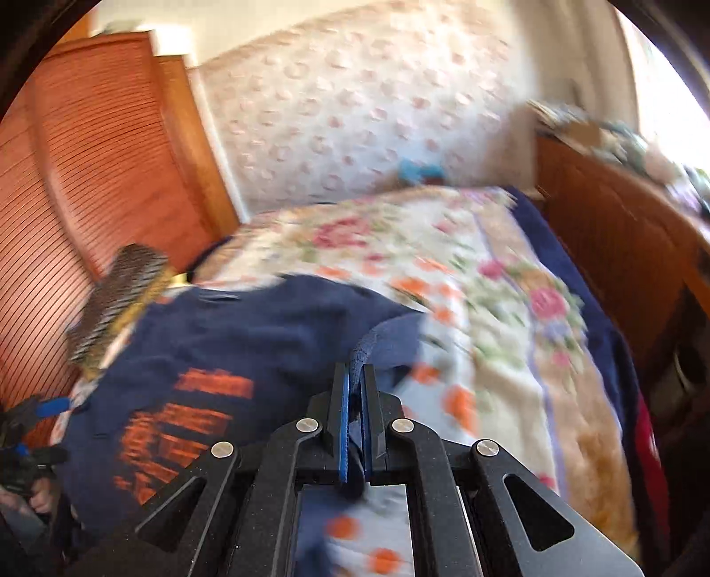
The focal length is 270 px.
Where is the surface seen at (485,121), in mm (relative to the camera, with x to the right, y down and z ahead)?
(934, -1283, 1439)

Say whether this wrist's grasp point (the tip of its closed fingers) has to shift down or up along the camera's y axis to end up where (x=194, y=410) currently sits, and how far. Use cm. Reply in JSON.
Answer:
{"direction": "down", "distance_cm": 7.3}

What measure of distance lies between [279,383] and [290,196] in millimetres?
2170

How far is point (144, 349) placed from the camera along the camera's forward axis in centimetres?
35.4

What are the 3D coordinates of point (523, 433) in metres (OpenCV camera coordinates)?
(0.296, 0.214, 0.371)

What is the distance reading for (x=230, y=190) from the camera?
2125 mm

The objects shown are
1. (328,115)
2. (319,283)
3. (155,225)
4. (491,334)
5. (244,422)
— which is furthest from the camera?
(328,115)

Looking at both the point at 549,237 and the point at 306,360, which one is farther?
the point at 549,237

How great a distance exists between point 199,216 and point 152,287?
0.973 meters

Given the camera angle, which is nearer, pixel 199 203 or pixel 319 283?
pixel 319 283

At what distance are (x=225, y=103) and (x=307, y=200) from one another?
3.718ft

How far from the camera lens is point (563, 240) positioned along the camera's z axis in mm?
1299

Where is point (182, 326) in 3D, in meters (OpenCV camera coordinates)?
(-0.256, 0.028, 0.372)

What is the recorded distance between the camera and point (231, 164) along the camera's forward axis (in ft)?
6.591

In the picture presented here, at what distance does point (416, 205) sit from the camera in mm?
1148

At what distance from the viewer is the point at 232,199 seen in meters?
2.176

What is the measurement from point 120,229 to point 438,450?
124.9 cm

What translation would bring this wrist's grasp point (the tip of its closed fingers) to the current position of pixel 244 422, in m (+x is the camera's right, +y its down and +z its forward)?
(-0.099, 0.070, 0.100)

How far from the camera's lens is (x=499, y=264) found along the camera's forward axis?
725 mm

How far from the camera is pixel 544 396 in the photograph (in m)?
0.405

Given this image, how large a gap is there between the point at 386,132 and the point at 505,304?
1641 millimetres

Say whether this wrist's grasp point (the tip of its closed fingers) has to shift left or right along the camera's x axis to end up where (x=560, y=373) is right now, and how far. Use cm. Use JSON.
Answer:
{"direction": "right", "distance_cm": 41.8}

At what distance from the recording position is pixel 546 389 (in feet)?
1.359

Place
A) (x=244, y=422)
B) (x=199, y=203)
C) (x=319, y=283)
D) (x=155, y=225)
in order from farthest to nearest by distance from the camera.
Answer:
(x=199, y=203) > (x=155, y=225) > (x=319, y=283) > (x=244, y=422)

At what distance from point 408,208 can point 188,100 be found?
6.483ft

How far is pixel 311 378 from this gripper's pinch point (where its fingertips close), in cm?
13.2

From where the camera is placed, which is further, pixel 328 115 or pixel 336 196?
pixel 336 196
